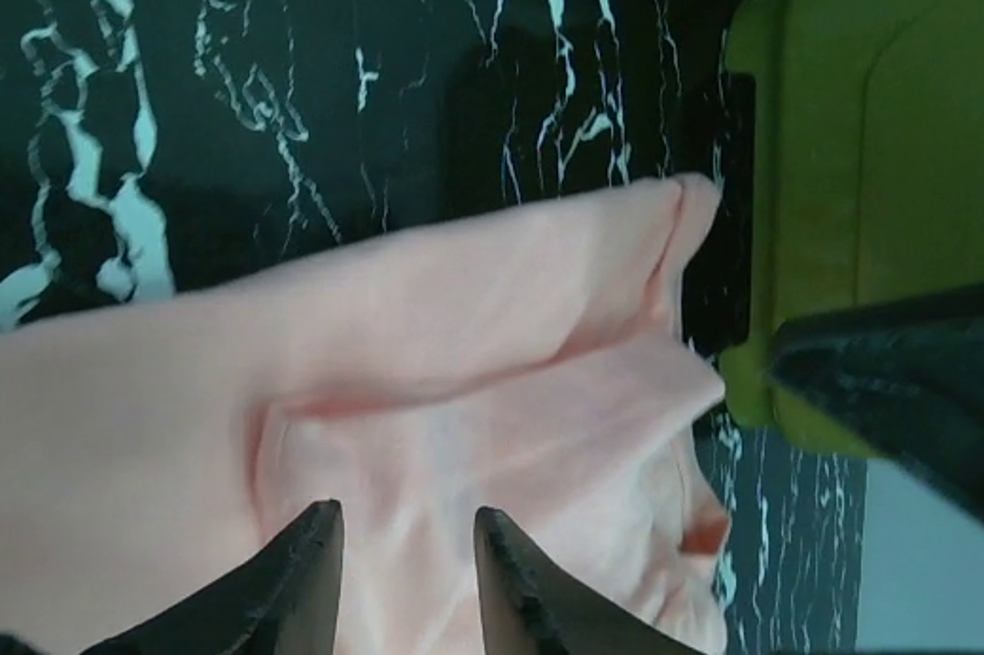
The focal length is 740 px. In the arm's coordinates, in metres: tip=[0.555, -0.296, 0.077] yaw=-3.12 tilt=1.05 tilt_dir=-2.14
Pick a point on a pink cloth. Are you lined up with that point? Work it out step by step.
Pink cloth: pixel (42, 483)
Going straight down, the gripper lands at: (275, 502)
Error right in the picture ~ -0.052 m
Error up in the picture ~ 0.008 m
Picture right, in the arm's axes = (cos(yaw), sin(yaw)) = (cos(-3.12), sin(-3.12)) = (-1.000, -0.022)
Picture up, in the arm's axes = (-sin(yaw), cos(yaw)) = (0.022, -1.000)
Move = error right * picture right + error up * picture up = -0.052 * (-1.000, -0.022) + 0.008 * (0.022, -1.000) = (0.052, -0.007) m
Goal = tip + move = (0.555, -0.296) + (0.052, -0.007) = (0.607, -0.303) m
Distance to move = sqrt(0.052**2 + (-0.007)**2) = 0.052 m
Lined up (within 0.02 m)? 0.052 >= 0.02, so no
